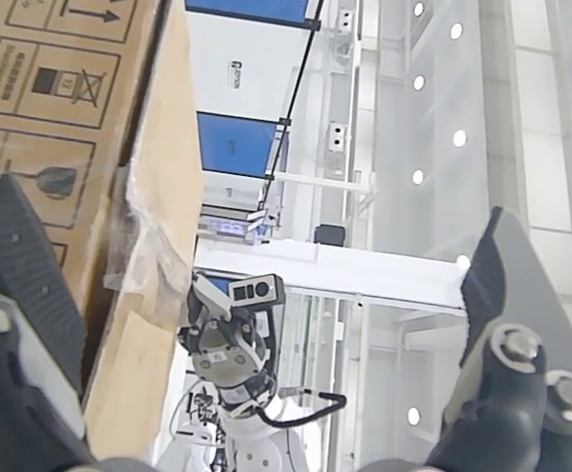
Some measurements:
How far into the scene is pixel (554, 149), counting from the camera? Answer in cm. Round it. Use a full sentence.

In this image, the depth of pixel (554, 149) is roughly 552 centimeters.

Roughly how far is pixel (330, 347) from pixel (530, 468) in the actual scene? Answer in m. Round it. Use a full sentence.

Pixel (330, 347) and pixel (530, 468) are 7.55 meters apart.

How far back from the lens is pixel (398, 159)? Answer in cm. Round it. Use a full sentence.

Pixel (398, 159) appears at a camera distance of 750 centimeters.

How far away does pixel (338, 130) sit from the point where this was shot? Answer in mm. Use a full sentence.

Measured from the camera, pixel (338, 130) is 7356 millimeters away.

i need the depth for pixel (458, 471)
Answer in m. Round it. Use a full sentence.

Pixel (458, 471) lies at roughly 0.07 meters from the camera.

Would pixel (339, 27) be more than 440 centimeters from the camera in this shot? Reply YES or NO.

YES

